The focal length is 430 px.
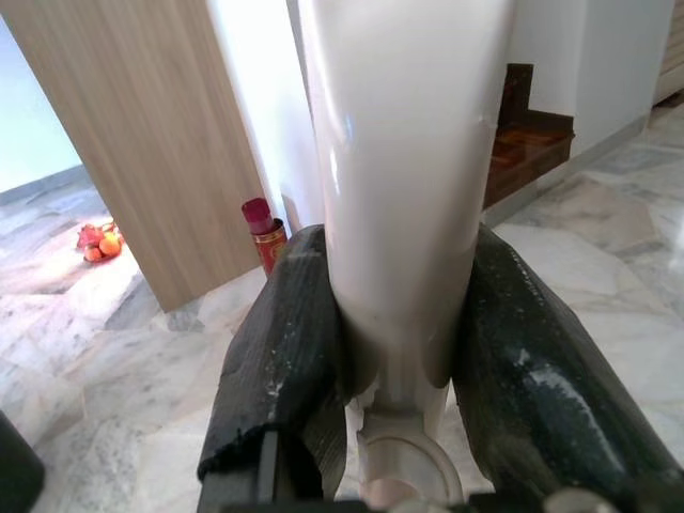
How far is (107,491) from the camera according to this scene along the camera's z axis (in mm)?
959

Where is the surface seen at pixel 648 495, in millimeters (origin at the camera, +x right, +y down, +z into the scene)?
(59, 47, 84)

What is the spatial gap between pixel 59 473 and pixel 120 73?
976mm

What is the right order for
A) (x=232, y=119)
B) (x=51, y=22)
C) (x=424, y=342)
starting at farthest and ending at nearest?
(x=232, y=119) → (x=51, y=22) → (x=424, y=342)

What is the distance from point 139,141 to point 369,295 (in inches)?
50.51

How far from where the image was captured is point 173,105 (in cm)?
117.6

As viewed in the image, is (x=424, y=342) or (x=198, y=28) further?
(x=198, y=28)

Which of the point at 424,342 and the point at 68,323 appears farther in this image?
the point at 68,323

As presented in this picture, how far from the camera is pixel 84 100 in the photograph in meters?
1.073

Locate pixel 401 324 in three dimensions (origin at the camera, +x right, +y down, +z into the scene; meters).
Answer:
(0.008, 0.010, 0.062)

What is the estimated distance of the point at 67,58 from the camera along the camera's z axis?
40.11 inches

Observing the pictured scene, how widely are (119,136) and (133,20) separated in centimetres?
28.4

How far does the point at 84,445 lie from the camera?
3.501ft

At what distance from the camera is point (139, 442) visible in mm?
1044

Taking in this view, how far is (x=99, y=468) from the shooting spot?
3.302 feet

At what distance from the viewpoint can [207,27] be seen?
113.2cm

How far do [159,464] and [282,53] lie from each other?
95.2 centimetres

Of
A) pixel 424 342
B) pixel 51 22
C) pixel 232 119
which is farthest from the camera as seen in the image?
pixel 232 119

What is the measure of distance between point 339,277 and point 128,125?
1266mm

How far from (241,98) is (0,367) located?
3.729ft

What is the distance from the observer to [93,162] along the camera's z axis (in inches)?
45.09

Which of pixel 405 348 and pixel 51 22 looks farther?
pixel 51 22

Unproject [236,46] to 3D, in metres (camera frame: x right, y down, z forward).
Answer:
(-0.265, -0.510, 1.077)
